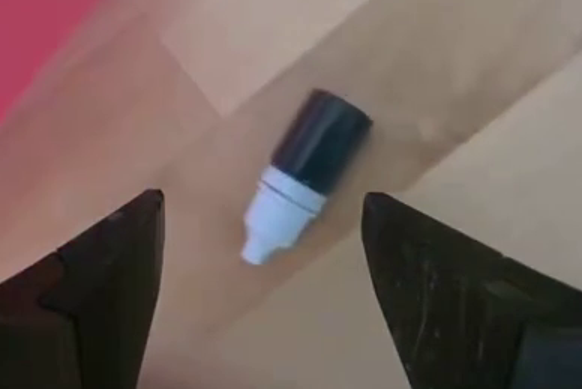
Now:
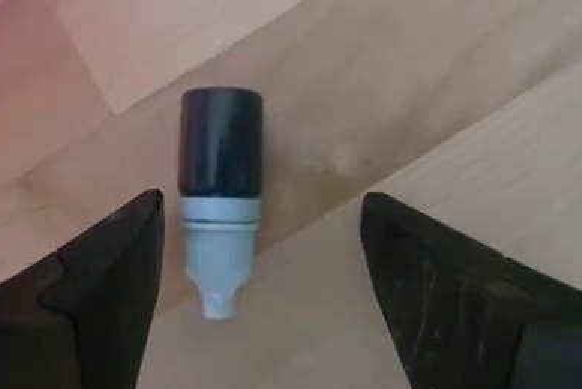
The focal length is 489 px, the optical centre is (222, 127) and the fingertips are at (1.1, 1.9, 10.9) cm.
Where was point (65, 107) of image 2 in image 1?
[178, 116]
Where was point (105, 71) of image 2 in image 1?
[209, 81]
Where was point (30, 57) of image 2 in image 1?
[143, 79]
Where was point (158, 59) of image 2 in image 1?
[252, 66]
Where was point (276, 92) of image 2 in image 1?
[358, 80]
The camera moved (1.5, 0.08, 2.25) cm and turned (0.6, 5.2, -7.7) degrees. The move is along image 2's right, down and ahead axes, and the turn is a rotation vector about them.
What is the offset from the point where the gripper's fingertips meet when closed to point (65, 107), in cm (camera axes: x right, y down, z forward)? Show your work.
In image 1: (178, 116)
Lens distortion: small
With the camera's turn undone = (178, 116) rotated by (-0.6, -5.2, 7.7) degrees = (134, 112)
Shift in x = 134 - 65 = 69 px
Pixels from centre = 134 - 222 = -88 px
Depth = (focal length · move right - pixels from centre · move ahead) / shift = (489 · 1.5 - (-88) · 2.25) / 69 = (733.5 - (-198)) / 69 = 931.5 / 69 = 13.5 cm
Right of the camera = (x - centre x) · depth / focal length = (65 - 222) · 13.5 / 489 = -4.3 cm
Down from the camera = (y - centre y) · depth / focal length = (107 - 127) · 13.5 / 489 = -0.6 cm
Offset = (right, down, depth) - fingertips = (-4.3, -0.6, 13.5) - (1.1, 1.9, 10.9) = (-5.4, -2.5, 2.6) cm
Would closing now pinch that exact spot? no
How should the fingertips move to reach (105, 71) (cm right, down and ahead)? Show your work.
In image 1: (209, 81)
Lens distortion: small
With the camera's turn undone = (209, 81) rotated by (-0.6, -5.2, 7.7) degrees = (171, 82)
Shift in x = 171 - 105 = 66 px
Pixels from centre = 171 - 222 = -51 px
Depth = (focal length · move right - pixels from centre · move ahead) / shift = (489 · 1.5 - (-51) · 2.25) / 66 = (733.5 - (-114.75)) / 66 = 848.25 / 66 = 12.9 cm
Right of the camera = (x - centre x) · depth / focal length = (105 - 222) · 12.9 / 489 = -3.1 cm
Down from the camera = (y - centre y) · depth / focal length = (71 - 127) · 12.9 / 489 = -1.5 cm
Offset = (right, down, depth) - fingertips = (-3.1, -1.5, 12.9) - (1.1, 1.9, 10.9) = (-4.2, -3.4, 2.0) cm
Would closing now pinch that exact spot? no
